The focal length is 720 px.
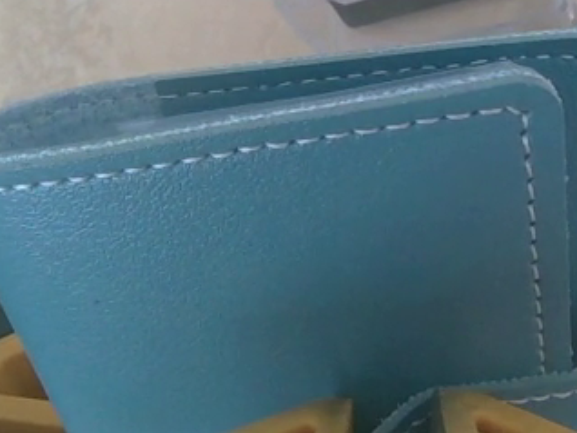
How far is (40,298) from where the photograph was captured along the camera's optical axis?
3.42 inches

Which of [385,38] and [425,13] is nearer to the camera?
[425,13]

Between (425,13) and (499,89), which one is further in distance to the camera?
(425,13)

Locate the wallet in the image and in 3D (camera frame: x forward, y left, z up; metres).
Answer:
(273, 287), at (0.083, 0.001, -0.008)

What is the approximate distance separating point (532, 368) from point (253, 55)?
274 millimetres

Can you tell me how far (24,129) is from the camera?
87 millimetres

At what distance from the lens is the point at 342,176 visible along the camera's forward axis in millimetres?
75

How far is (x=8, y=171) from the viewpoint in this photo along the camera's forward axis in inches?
3.06

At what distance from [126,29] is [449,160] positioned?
1.150 feet

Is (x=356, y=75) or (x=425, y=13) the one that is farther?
(x=425, y=13)

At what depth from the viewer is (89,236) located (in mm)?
81

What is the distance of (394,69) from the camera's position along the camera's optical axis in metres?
0.084

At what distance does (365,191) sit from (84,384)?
4.5 cm

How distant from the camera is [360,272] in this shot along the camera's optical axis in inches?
3.18

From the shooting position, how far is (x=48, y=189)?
78mm

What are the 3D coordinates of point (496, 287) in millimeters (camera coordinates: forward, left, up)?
(81, -24, -8)

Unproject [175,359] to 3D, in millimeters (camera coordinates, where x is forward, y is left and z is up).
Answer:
(90, 13, -17)

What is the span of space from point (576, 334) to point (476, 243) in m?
0.027
